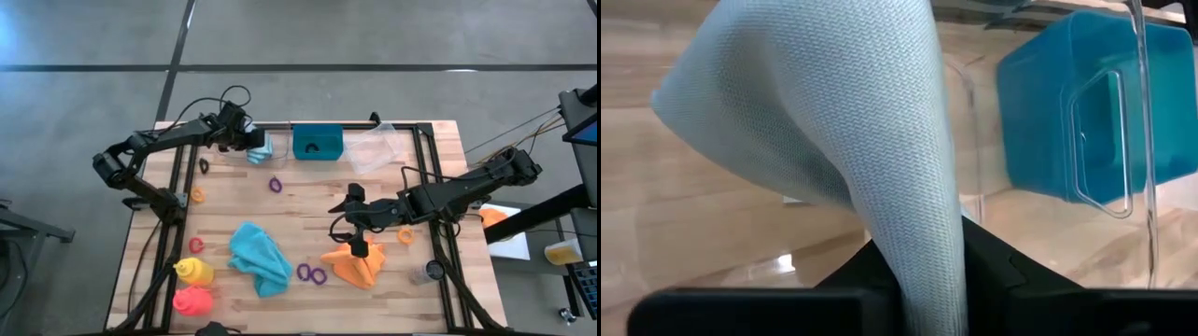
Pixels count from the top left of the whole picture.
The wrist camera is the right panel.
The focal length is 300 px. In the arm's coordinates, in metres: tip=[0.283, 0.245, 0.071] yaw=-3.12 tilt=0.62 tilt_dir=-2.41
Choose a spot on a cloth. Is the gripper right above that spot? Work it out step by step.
Cloth: at (826, 104)
Where the gripper would land: (854, 208)
Error right in the picture: about -0.044 m
Error up in the picture: about 0.032 m
Picture right, in the arm's axes = (cos(yaw), sin(yaw)) = (cos(-3.12), sin(-3.12)) = (-1.000, -0.022)
Picture up, in the arm's axes = (-sin(yaw), cos(yaw)) = (0.022, -1.000)
Move = error right * picture right + error up * picture up = -0.044 * (-1.000, -0.022) + 0.032 * (0.022, -1.000) = (0.045, -0.031) m
Goal = tip + move = (0.283, 0.245) + (0.045, -0.031) = (0.328, 0.214) m
Distance to move = sqrt(0.045^2 + (-0.031)^2) = 0.055 m
Lined up (within 0.02 m)? 0.055 >= 0.02, so no
